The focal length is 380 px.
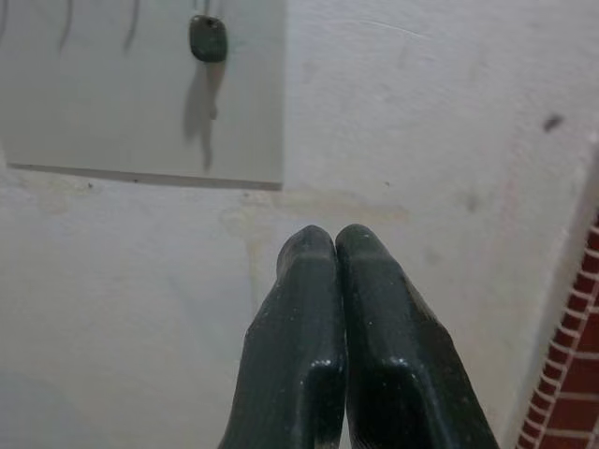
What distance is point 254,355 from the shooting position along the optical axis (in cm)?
6.1

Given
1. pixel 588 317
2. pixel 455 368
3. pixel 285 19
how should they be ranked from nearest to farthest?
pixel 455 368 → pixel 285 19 → pixel 588 317

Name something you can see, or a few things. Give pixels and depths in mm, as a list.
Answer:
- dark fob [207, 38]: 315 mm

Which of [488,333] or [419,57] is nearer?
[419,57]

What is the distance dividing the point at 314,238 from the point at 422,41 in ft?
0.91

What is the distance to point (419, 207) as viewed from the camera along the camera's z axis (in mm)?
356

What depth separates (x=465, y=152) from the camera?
33.3cm

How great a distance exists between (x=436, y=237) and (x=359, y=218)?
0.08 metres

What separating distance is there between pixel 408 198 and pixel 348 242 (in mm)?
284

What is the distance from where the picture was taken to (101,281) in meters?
0.44

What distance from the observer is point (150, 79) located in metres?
0.34

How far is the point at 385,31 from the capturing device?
0.30m

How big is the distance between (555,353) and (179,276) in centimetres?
39.9

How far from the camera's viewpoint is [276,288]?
0.07 meters

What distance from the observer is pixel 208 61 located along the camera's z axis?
325 millimetres

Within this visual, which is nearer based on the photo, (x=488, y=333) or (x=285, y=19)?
(x=285, y=19)

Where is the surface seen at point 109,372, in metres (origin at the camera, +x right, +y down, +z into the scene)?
(-0.242, 0.201, 0.492)

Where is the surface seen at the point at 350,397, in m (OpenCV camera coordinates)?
(0.009, 0.030, 0.064)
